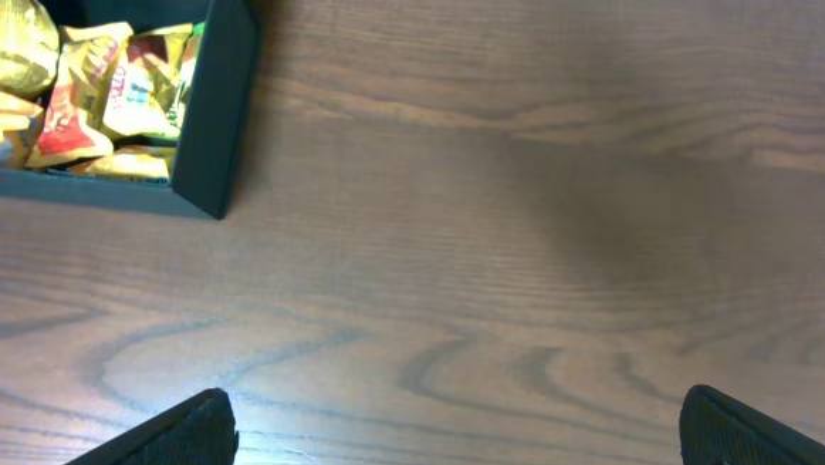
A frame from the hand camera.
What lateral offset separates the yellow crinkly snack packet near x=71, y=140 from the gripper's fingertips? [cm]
Left by 27.9 centimetres
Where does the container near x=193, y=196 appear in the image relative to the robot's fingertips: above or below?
Above
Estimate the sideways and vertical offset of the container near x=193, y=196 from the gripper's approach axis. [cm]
Left by 18.0 centimetres and down by 2.5 centimetres
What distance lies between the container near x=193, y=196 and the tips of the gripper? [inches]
11.7 inches
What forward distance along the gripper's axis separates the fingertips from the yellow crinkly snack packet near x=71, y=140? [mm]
264 millimetres
